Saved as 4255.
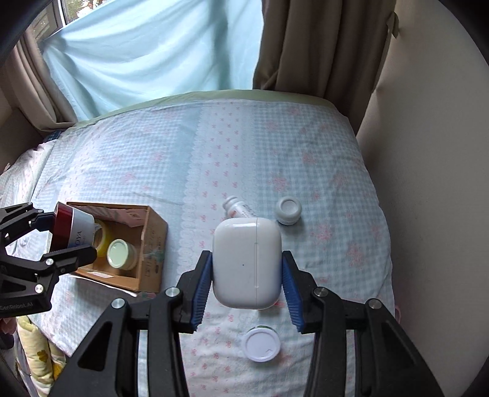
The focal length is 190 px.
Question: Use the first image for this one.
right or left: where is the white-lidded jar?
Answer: left

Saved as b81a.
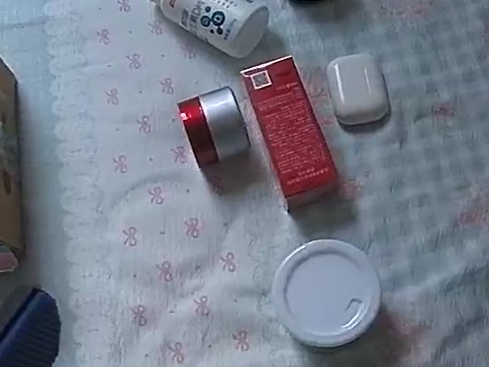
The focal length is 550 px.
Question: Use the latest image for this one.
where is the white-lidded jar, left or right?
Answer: right

